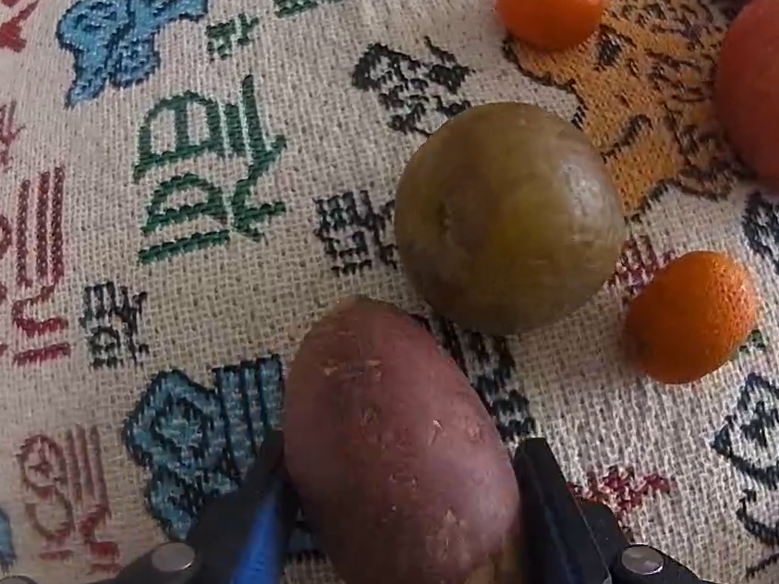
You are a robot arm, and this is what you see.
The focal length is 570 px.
If objects in the photo were listed from top to bottom, which of the sweet potato or the dark brown wrinkled round fruit seen at [511, 231] would come later?
the sweet potato
If you crop this photo a little at a time from the top edge, which of the sweet potato or the dark brown wrinkled round fruit seen at [511, 231] gets cut off first?
the dark brown wrinkled round fruit
Which side of the image centre has room free of the dark brown wrinkled round fruit seen at [511, 231], left or right?
left
